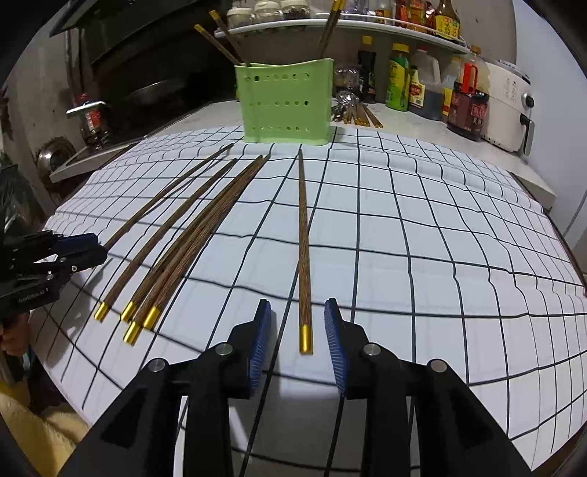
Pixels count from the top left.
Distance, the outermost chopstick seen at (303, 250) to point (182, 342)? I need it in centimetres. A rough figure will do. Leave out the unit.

10

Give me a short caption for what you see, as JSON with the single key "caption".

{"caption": "Wooden sticks with yellow ends on a checked tabletop in a kitchen"}

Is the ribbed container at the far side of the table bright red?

No, it's light green.

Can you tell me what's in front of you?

My gripper is over a white table with a dark grid pattern, where brown sticks with yellow ends lie in front of a green container, with kitchen bottles and a counter behind.

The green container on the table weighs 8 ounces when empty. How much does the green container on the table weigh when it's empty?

It weighs 8 ounces when empty.

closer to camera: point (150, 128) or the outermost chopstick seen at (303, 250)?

outermost chopstick seen at (303, 250)

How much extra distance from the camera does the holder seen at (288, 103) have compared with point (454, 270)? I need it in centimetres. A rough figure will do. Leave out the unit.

13

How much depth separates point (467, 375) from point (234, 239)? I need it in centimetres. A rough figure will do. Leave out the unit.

8

